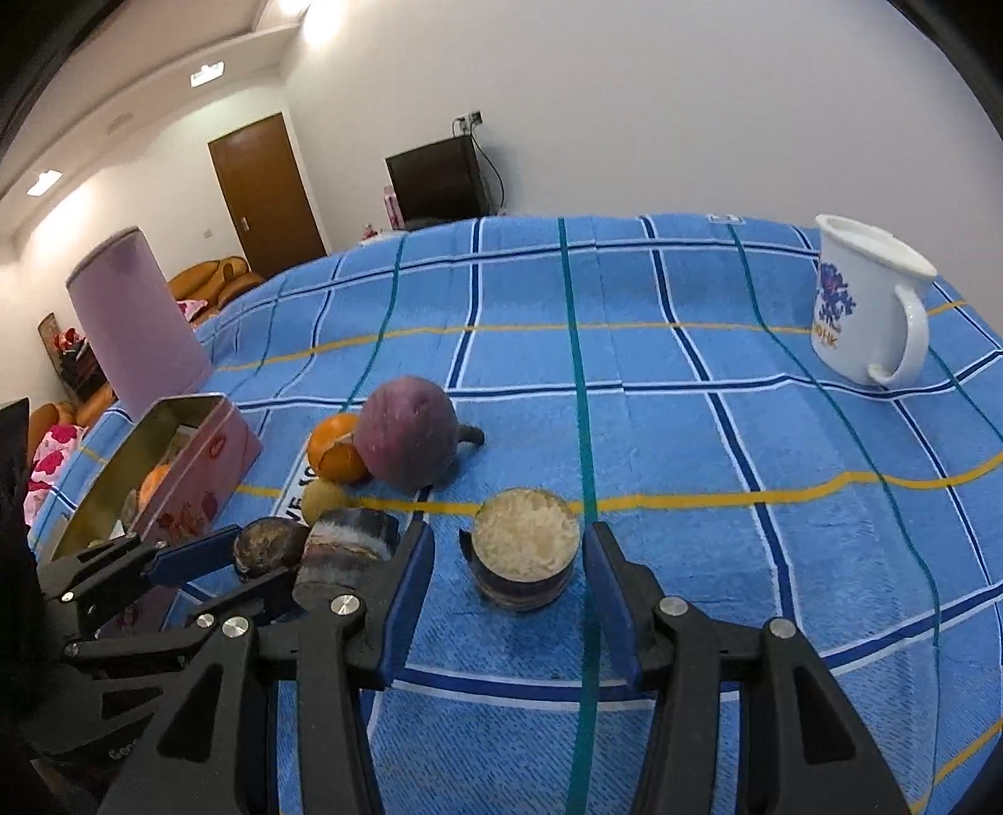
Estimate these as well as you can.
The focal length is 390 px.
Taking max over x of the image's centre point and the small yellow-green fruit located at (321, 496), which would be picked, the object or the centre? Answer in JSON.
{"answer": "the centre"}
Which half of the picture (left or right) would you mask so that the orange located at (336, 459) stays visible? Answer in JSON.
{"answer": "right"}
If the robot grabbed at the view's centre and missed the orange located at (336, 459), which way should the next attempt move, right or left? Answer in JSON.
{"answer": "left"}
